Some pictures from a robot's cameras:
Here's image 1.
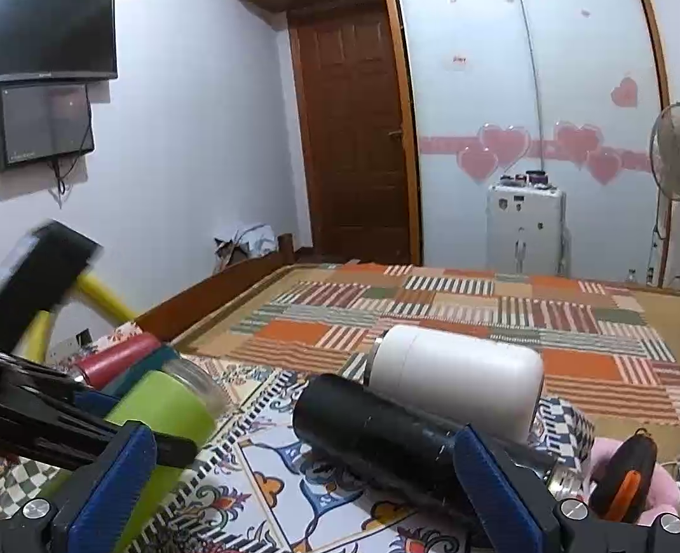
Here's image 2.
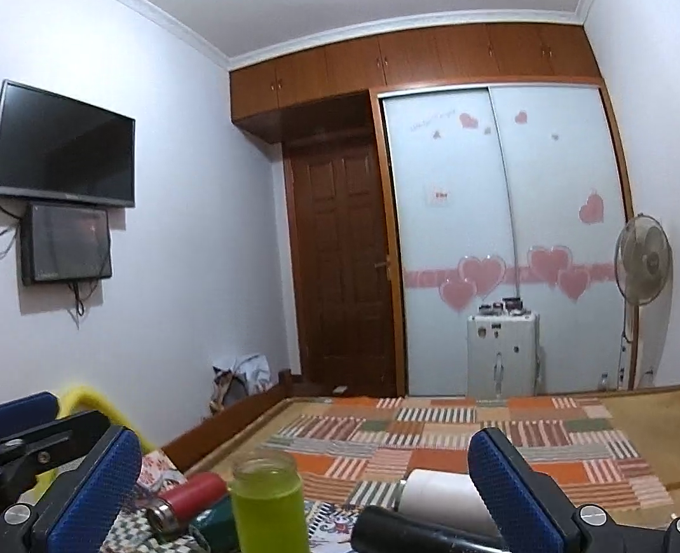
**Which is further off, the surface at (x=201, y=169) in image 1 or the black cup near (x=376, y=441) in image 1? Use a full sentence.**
Comparing the surface at (x=201, y=169) in image 1 with the black cup near (x=376, y=441) in image 1, the object at greater depth is the surface at (x=201, y=169) in image 1.

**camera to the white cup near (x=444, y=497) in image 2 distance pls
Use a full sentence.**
Looking through the camera, the white cup near (x=444, y=497) in image 2 is about 0.4 m away.

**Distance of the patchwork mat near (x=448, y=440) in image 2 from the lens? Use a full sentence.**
The patchwork mat near (x=448, y=440) in image 2 is at a depth of 1.1 m.

